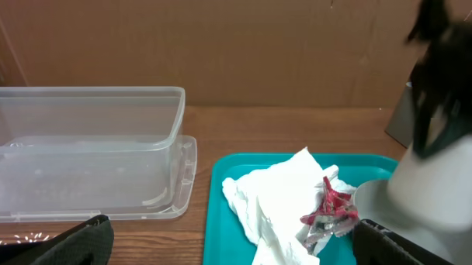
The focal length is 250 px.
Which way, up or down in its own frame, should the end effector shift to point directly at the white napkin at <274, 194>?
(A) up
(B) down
B

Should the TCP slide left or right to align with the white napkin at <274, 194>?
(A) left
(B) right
B

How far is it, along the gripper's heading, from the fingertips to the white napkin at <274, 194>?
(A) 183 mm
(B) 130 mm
A

